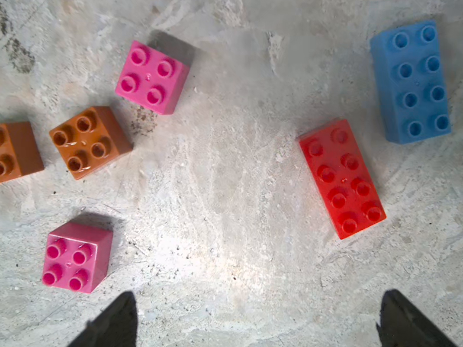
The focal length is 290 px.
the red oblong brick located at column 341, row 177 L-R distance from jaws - 5.1 cm right
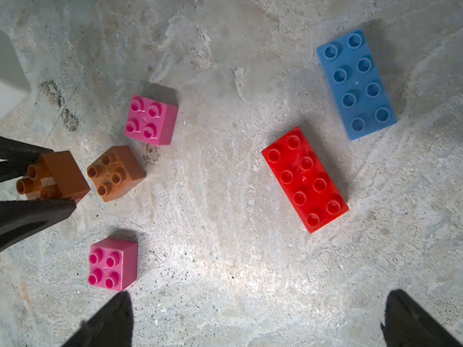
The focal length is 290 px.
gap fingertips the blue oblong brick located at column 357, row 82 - 14.2 cm
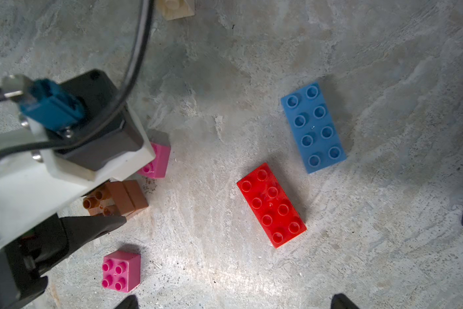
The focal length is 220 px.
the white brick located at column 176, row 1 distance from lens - 19.7 cm
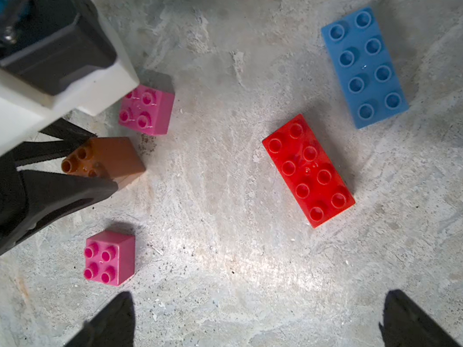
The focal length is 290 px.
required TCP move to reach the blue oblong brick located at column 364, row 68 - 6.3 cm right, 4.6 cm up and 11.0 cm forward
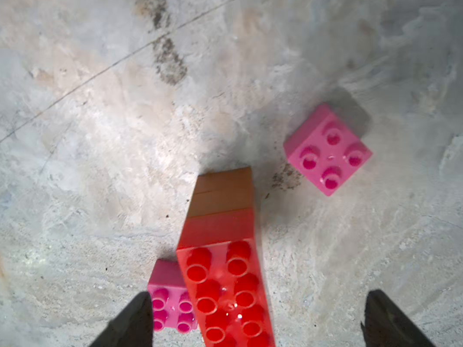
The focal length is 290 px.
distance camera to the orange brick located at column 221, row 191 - 14.8 cm
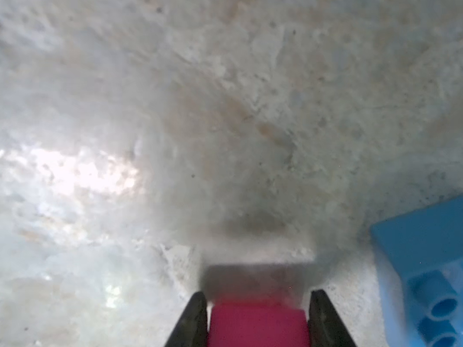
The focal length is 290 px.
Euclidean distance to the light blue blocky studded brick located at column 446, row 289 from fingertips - 5.5 cm
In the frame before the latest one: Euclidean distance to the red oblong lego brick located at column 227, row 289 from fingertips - 3.0 cm
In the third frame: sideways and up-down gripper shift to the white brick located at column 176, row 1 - 5.2 cm left and 13.1 cm up
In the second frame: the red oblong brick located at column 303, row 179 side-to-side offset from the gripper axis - 3.2 cm right
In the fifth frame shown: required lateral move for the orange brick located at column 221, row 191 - left
